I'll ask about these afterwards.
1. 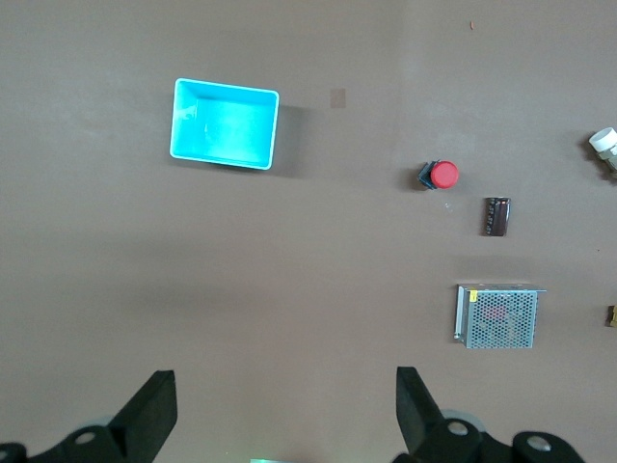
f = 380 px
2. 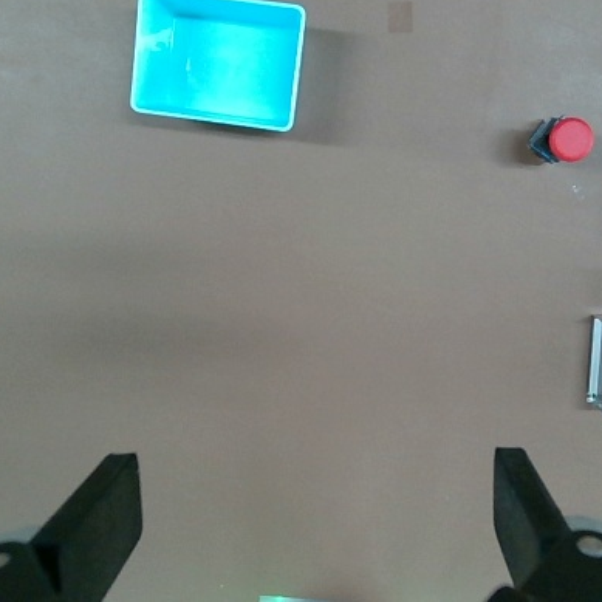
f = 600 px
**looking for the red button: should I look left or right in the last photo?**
right

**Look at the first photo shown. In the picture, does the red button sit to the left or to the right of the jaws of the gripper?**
right

